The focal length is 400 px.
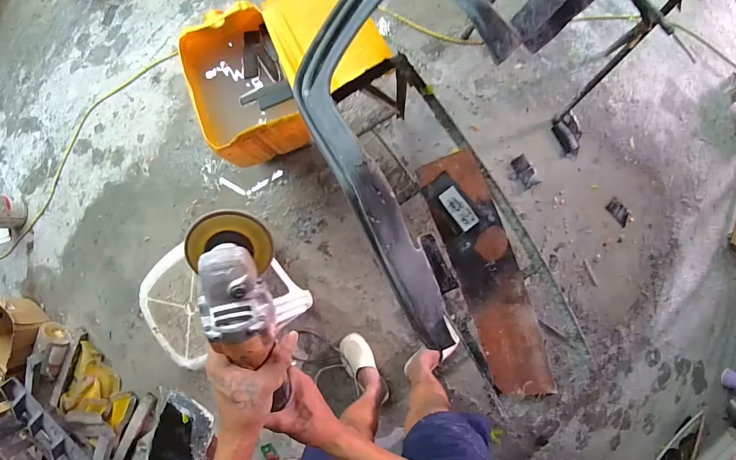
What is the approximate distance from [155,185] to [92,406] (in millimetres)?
1081

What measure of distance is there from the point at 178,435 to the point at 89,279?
3.395ft

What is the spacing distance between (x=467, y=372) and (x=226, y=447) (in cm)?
117.9

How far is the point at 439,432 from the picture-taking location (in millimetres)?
692

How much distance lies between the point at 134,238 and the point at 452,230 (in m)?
1.343

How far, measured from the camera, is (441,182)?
80.0cm

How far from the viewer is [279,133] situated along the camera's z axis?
92.9 centimetres

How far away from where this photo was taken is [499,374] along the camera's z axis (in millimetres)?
786

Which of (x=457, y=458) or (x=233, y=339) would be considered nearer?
(x=233, y=339)

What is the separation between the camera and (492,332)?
2.581 ft

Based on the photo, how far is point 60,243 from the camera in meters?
1.545

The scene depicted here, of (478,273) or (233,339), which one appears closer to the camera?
(233,339)

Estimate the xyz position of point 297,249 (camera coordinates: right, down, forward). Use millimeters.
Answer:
(-250, 68, 1409)

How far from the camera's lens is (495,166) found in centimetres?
138.3

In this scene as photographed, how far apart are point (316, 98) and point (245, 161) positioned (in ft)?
1.401

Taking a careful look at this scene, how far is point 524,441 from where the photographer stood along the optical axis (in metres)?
1.359

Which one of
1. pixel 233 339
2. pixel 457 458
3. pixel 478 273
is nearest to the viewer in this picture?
pixel 233 339

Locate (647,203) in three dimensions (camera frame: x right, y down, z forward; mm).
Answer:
(1131, -145, 1343)

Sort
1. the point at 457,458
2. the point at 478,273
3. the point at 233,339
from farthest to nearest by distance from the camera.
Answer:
the point at 478,273
the point at 457,458
the point at 233,339

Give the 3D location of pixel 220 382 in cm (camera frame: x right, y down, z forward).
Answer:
(-15.2, 15.5, 37.3)

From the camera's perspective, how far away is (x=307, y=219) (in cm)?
142.3

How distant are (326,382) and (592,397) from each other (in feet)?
3.450
